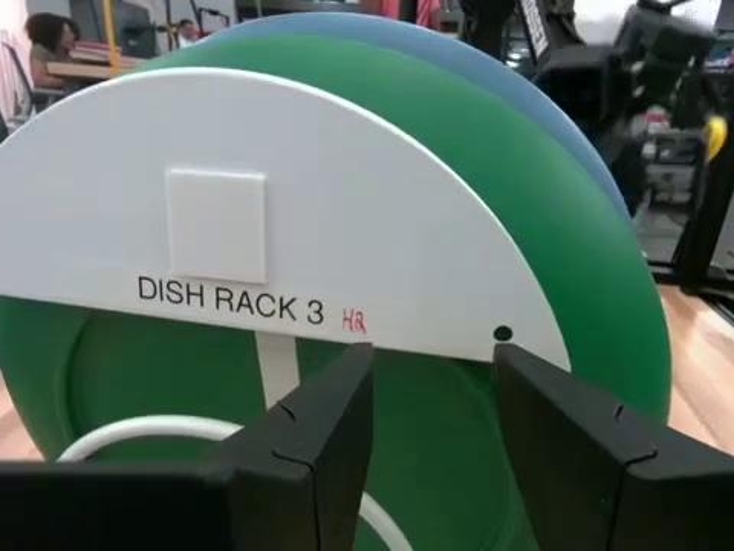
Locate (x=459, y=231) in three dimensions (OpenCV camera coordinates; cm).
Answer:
(2.1, -1.0, 11.3)

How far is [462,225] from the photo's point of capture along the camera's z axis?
0.369 ft

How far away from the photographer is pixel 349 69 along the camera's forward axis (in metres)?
0.12

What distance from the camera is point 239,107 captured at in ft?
0.38

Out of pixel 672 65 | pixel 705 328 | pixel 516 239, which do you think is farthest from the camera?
pixel 705 328

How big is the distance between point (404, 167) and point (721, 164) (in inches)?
27.76

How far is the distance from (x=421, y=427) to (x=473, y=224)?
0.204ft

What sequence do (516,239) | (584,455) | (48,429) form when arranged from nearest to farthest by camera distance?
(584,455) → (516,239) → (48,429)

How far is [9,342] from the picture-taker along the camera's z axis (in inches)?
6.59

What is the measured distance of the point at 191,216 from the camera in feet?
0.41

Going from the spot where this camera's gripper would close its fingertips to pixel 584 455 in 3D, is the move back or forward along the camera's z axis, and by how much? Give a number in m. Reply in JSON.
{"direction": "back", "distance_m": 0.044}

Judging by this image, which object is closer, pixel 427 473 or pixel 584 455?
pixel 584 455

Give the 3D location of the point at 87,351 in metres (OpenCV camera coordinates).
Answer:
(-0.088, 0.024, 0.161)

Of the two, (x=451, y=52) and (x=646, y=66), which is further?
(x=646, y=66)

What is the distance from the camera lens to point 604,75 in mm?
356

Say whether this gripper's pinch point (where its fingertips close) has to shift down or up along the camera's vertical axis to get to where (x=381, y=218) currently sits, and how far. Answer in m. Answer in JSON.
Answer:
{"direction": "up", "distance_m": 0.033}

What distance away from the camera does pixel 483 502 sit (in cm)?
14.4

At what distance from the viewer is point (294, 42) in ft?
0.42

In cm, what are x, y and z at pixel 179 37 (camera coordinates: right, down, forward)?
(-146.0, -186.4, 396.0)

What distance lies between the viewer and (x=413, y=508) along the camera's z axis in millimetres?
150

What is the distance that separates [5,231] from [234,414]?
0.268 ft

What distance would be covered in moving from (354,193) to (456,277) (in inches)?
1.22

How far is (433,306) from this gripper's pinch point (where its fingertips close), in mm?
16

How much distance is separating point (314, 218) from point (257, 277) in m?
0.02

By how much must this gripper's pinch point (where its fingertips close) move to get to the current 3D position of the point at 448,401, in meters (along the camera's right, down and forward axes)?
(0.006, 0.015, 0.026)

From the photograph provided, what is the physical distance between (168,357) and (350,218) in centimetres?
7.8

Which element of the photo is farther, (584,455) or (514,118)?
(514,118)
